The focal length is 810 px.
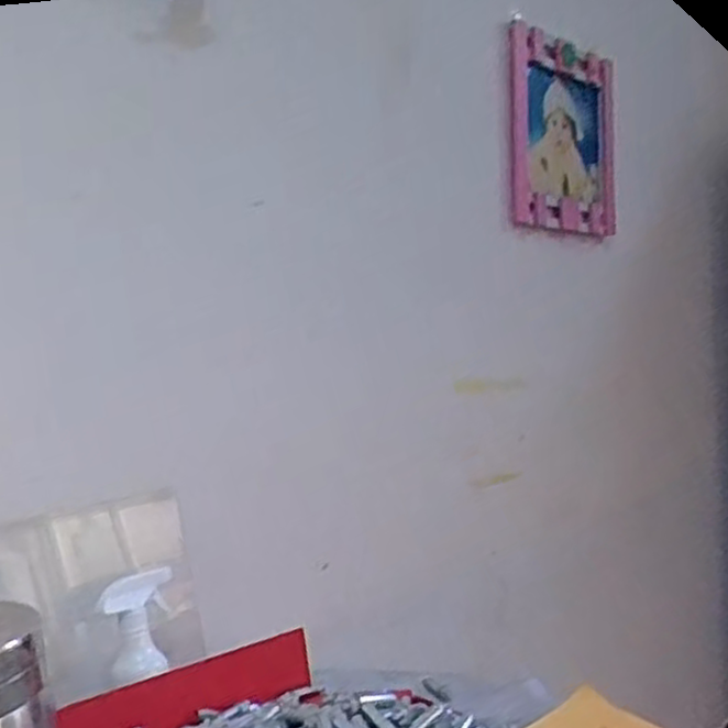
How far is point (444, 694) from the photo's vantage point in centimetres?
97.9

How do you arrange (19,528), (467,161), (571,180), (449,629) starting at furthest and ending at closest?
(571,180), (467,161), (449,629), (19,528)

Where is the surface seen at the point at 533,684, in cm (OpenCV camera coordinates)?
(19.6, 37.0, 94.0)

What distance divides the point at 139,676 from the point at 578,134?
1.242m

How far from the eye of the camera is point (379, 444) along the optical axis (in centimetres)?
136.1

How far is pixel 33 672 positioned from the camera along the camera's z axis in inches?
26.77

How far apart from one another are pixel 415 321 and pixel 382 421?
0.191m

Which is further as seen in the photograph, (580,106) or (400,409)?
(580,106)

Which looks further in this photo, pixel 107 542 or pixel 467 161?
pixel 467 161

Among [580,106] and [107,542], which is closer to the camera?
[107,542]

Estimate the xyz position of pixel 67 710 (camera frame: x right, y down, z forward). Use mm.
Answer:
(-320, 375, 876)

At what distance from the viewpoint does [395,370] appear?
4.438 ft

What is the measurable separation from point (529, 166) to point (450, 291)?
27.2cm

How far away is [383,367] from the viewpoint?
136.5 cm

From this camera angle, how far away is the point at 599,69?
60.90 inches

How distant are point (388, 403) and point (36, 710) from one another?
30.66 inches

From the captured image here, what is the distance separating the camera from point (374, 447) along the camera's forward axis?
136.4 cm

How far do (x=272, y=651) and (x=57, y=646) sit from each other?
0.244 meters

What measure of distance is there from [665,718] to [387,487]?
1598 mm

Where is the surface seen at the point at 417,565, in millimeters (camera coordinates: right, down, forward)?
(86, 325, 1311)

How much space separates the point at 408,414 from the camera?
1335 millimetres

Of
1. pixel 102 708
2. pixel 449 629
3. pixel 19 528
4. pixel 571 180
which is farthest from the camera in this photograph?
pixel 571 180

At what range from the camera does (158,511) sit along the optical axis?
97.6 centimetres
